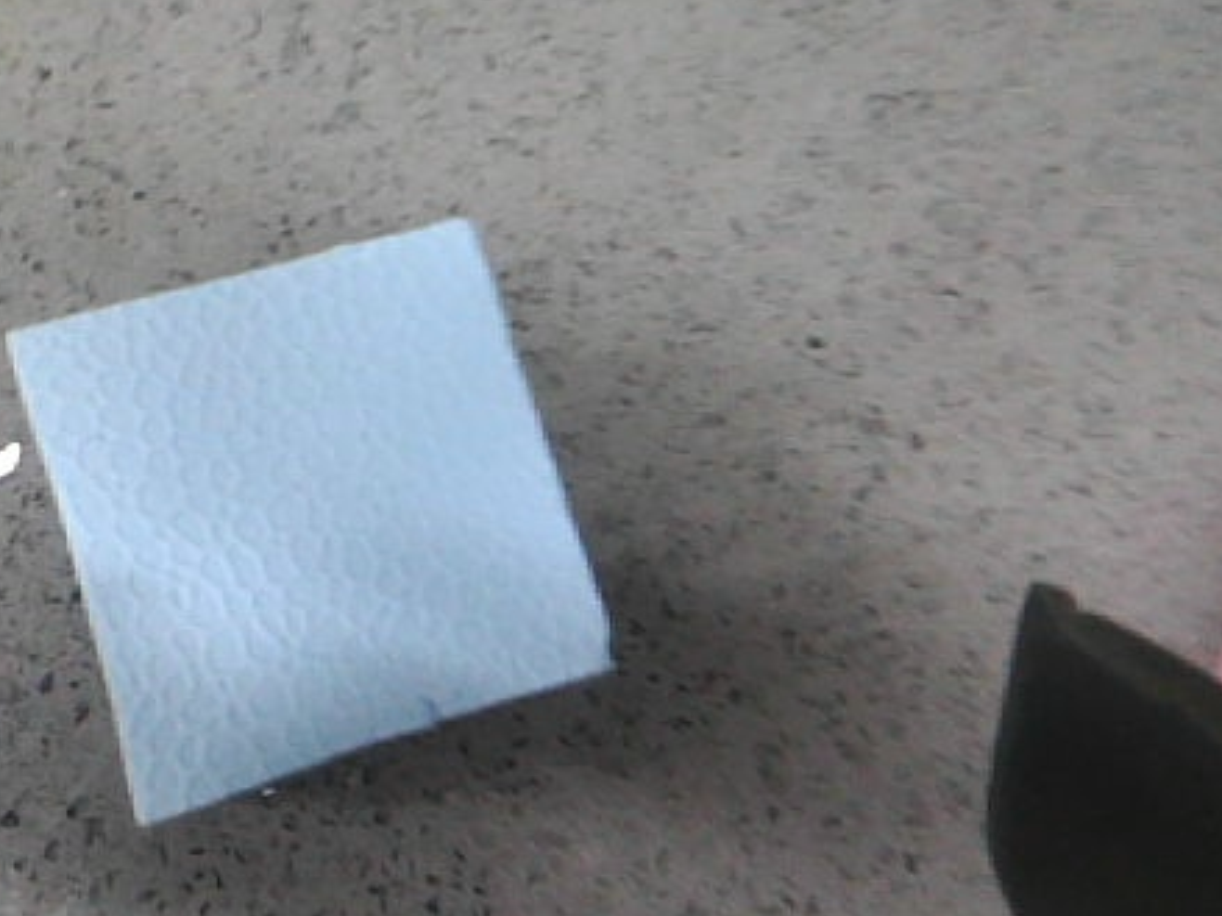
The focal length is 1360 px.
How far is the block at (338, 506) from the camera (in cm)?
16.0
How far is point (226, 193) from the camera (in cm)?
23.6
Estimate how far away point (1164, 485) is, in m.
0.248
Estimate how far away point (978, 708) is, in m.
0.232
